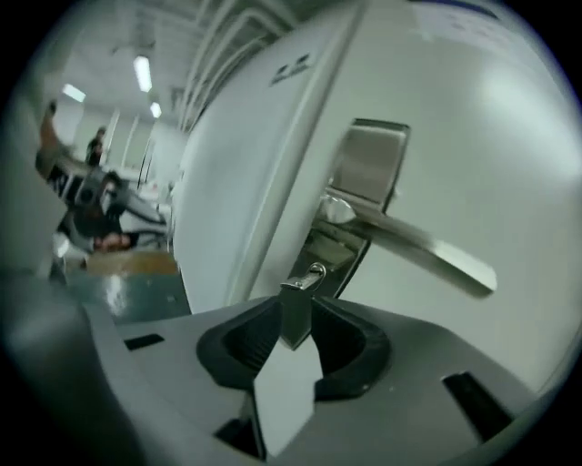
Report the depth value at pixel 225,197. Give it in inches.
Around 18.8 inches.

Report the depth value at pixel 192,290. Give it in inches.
Around 26.7 inches.

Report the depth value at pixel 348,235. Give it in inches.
Around 5.8 inches.

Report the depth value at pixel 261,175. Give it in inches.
Around 13.3 inches.

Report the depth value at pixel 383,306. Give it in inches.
Around 5.0 inches.

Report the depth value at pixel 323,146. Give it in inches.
Around 7.0 inches.

